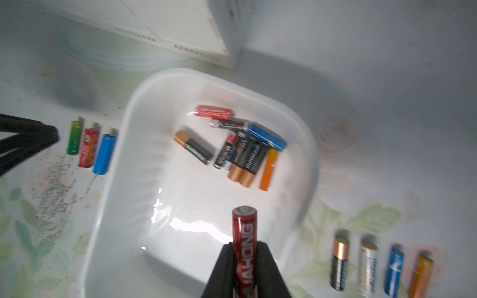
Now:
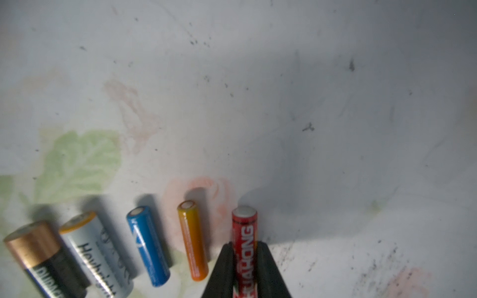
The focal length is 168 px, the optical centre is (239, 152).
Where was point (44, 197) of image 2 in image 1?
[348, 226]
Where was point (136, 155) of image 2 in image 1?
[404, 224]
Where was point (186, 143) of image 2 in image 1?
[432, 228]
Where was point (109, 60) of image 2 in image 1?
[413, 183]
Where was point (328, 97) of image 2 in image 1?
out of view
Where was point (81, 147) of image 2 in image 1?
[380, 212]
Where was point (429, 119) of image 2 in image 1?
out of view
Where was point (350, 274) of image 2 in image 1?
out of view
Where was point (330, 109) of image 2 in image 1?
out of view
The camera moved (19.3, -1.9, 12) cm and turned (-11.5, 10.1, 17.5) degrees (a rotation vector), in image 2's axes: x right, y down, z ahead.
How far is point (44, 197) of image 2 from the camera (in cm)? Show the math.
Match in image 1: (348, 226)
Lens distortion: small, but non-square pixels can throw off triangulation
Depth by eye ≈ 8.5 cm
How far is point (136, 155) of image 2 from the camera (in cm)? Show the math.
Match in image 1: (404, 224)
Lens distortion: small, but non-square pixels can throw off triangulation
Depth by eye ≈ 8.2 cm
